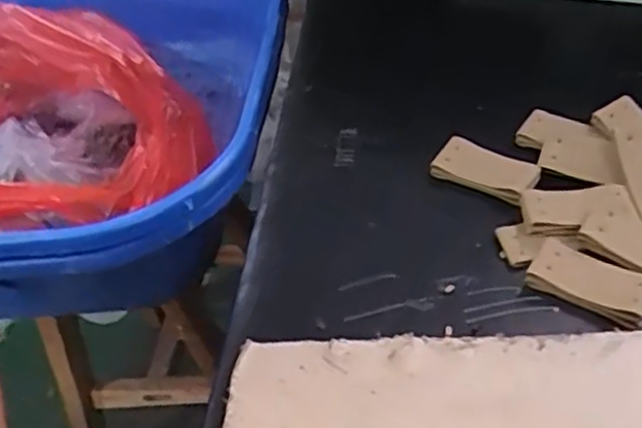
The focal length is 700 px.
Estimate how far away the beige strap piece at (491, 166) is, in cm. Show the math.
Opposite edges: (437, 153), (532, 188)
Real span ≈ 6.2 cm
Apparent span = √((532 − 437)² + (188 − 153)²) = 101 px
Distance from the camera = focal length × real span ÷ apparent span = 700 × 6.2 ÷ 101 = 43.0 cm
